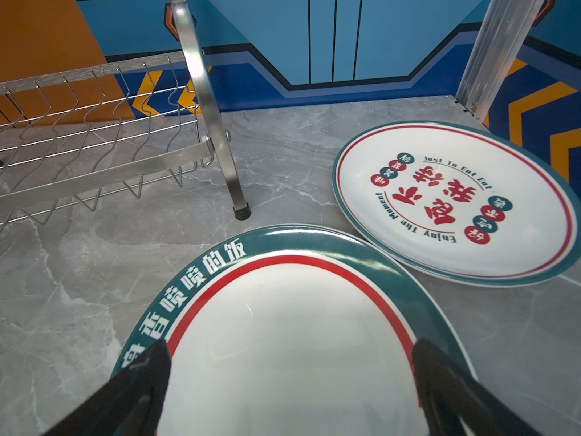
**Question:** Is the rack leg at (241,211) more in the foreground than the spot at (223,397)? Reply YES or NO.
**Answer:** NO

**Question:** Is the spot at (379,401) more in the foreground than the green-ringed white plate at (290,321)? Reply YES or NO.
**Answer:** YES

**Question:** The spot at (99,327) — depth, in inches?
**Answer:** 7.3 in or so.

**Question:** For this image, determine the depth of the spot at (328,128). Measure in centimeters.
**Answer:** The camera is 34.1 cm from the spot at (328,128).

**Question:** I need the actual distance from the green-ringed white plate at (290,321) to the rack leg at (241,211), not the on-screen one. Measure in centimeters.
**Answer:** Just about 10.9 cm.

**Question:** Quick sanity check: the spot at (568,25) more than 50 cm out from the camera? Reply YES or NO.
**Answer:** NO

